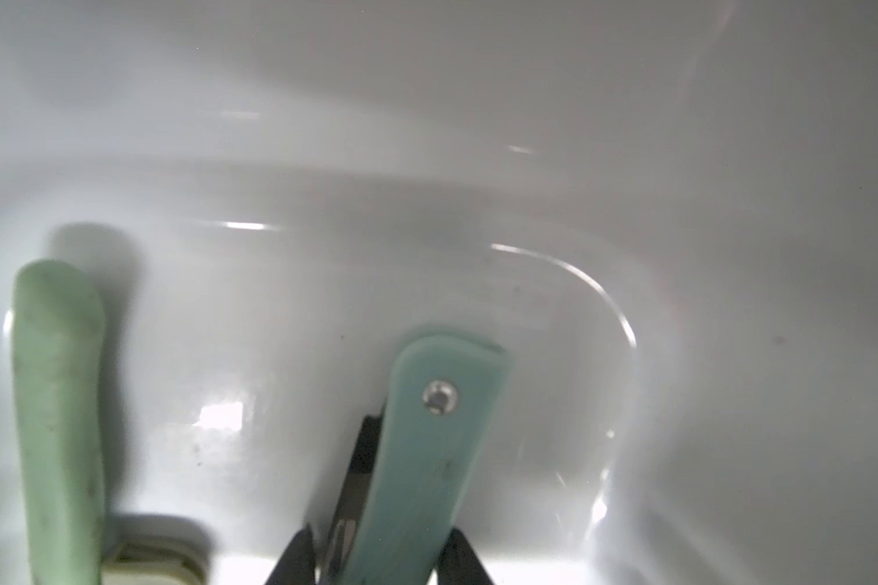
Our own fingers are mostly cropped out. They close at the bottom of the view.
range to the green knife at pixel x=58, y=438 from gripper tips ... 7.2 cm
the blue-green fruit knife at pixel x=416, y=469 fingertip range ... 3.1 cm
